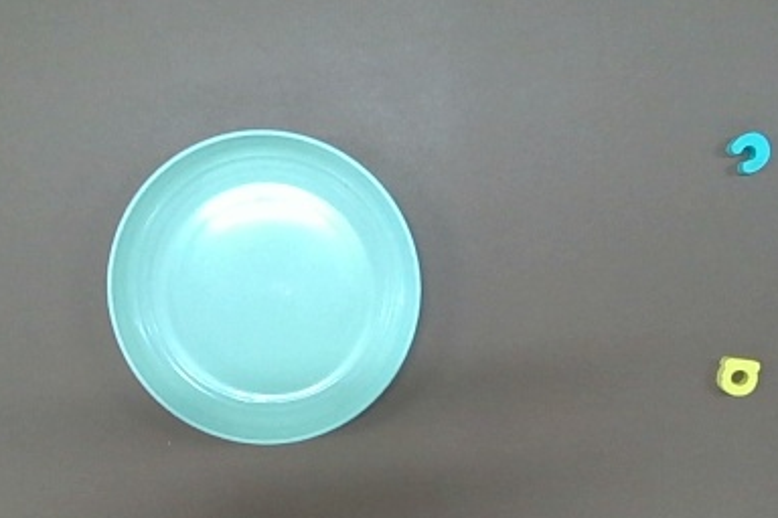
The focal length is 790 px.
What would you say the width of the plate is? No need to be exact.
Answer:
~0.20m
